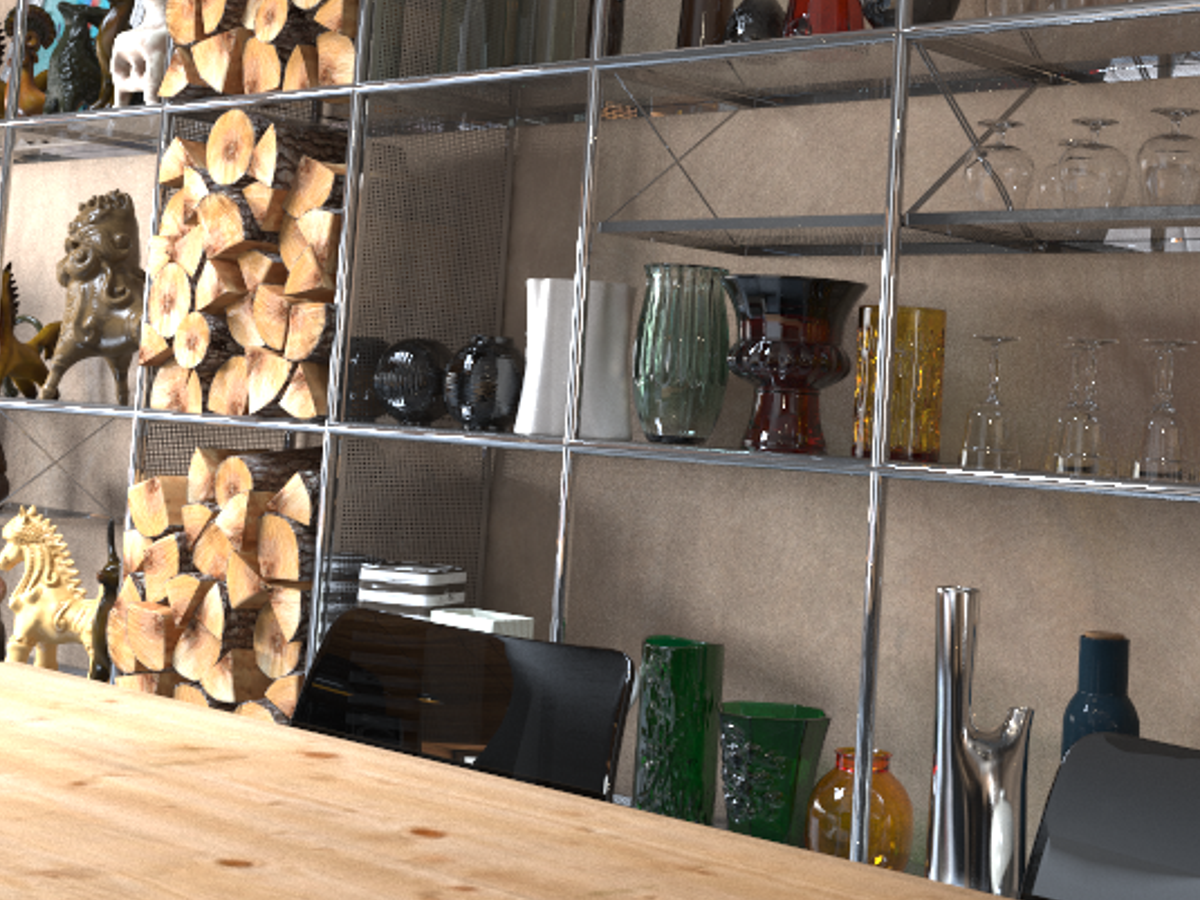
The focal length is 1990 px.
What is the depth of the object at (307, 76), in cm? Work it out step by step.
Opposite edges: (241, 73), (359, 73)
Actual size ≈ 21.7 cm
Size in the image = 359 - 241 = 118 px
Depth = focal length × actual size / size in the image = 1990 × 21.7 / 118 = 366.0 cm
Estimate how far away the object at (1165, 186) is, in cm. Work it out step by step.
Opposite edges: (1151, 136), (1161, 243)
Actual size ≈ 14.1 cm
Size in the image = √((1161 - 1151)² + (243 - 136)²) = 107 px
Depth = focal length × actual size / size in the image = 1990 × 14.1 / 107 = 262.2 cm
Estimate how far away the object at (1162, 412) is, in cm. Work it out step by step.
Opposite edges: (1163, 339), (1158, 482)
Actual size ≈ 18.6 cm
Size in the image = √((1163 - 1158)² + (482 - 339)²) = 143 px
Depth = focal length × actual size / size in the image = 1990 × 18.6 / 143 = 258.8 cm
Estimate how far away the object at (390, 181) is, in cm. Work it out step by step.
Opposite edges: (288, 198), (463, 194)
Actual size ≈ 31.1 cm
Size in the image = √((463 - 288)² + (198 - 194)²) = 175 px
Depth = focal length × actual size / size in the image = 1990 × 31.1 / 175 = 353.7 cm
